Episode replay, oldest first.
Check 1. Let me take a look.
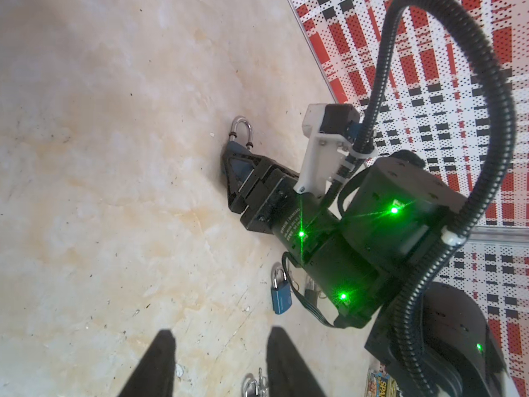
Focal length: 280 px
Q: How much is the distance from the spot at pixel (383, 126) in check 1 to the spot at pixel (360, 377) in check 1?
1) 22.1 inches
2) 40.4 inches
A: 1
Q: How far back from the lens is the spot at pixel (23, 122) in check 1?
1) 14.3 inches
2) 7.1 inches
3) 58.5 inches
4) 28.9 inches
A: 2
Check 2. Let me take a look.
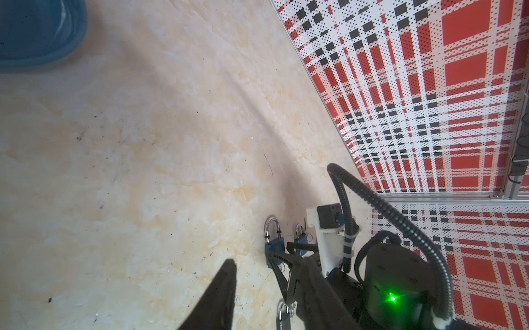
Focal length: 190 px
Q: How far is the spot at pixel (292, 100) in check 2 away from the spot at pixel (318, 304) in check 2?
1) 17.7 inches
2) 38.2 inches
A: 1
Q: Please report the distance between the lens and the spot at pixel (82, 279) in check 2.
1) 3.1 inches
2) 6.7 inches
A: 2
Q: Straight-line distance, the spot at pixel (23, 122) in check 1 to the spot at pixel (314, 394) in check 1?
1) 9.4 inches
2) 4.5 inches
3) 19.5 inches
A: 1
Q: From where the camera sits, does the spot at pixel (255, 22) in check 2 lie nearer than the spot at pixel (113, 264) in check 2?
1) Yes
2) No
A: 2
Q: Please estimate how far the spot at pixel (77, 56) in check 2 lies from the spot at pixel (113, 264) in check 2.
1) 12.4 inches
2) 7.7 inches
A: 2
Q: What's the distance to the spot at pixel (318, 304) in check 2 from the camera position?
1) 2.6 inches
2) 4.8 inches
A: 1
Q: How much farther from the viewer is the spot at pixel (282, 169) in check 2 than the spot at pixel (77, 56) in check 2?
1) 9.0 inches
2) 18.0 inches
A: 1
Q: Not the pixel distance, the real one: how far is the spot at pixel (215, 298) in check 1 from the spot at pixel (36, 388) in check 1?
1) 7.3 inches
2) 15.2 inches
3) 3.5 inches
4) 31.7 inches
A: 1
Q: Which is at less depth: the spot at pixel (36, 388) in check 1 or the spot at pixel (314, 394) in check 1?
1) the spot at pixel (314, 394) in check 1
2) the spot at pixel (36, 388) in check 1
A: 1
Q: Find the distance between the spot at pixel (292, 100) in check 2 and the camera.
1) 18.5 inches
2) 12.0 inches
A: 1
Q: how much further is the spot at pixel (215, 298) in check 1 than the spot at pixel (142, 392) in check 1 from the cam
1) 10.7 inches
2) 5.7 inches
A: 1
